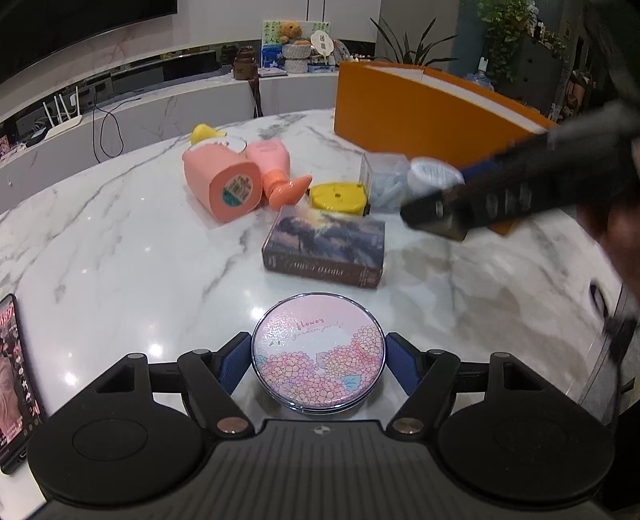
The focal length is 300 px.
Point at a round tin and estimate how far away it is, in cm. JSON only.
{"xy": [316, 345], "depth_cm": 15.3}
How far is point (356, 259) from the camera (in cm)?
22.1
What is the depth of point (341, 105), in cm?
40.5
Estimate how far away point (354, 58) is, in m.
1.38
